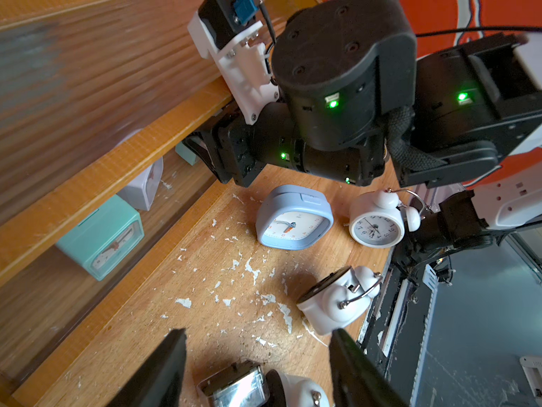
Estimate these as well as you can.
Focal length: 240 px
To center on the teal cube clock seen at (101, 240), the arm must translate left.
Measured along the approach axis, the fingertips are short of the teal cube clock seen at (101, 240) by 10.3 centimeters.
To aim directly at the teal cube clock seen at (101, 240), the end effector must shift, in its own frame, down.
